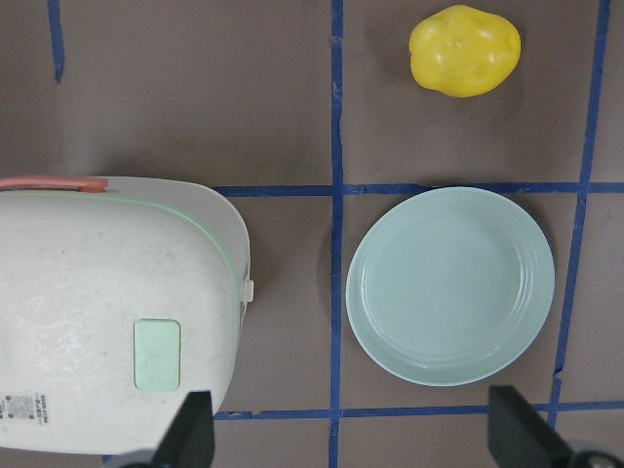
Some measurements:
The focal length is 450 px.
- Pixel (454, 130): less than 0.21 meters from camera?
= No
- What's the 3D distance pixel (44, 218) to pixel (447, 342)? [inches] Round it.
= 15
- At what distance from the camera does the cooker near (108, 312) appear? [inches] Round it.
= 10
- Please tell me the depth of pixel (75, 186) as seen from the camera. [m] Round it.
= 0.28
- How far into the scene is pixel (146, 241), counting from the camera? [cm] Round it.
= 25
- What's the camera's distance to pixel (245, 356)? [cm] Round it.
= 46
